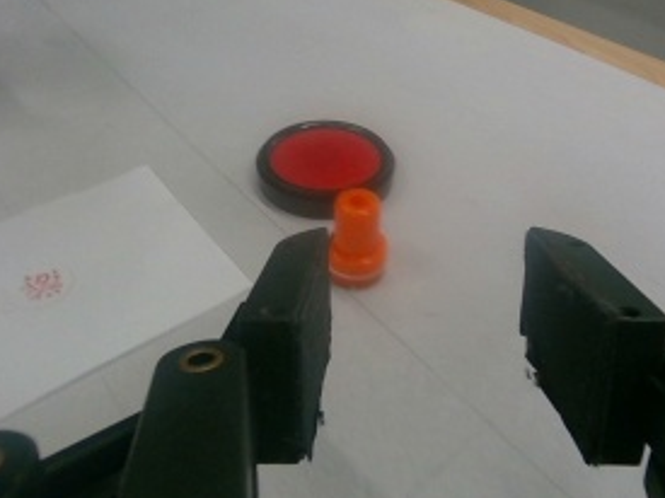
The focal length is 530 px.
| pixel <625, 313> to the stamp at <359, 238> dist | 14.0 centimetres |
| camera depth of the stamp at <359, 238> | 20.4 centimetres |
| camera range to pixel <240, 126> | 31.1 centimetres |
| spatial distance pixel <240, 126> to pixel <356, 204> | 13.4 centimetres |
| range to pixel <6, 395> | 18.7 centimetres |
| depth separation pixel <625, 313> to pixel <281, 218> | 18.4 centimetres |
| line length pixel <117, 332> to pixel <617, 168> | 26.3 centimetres |
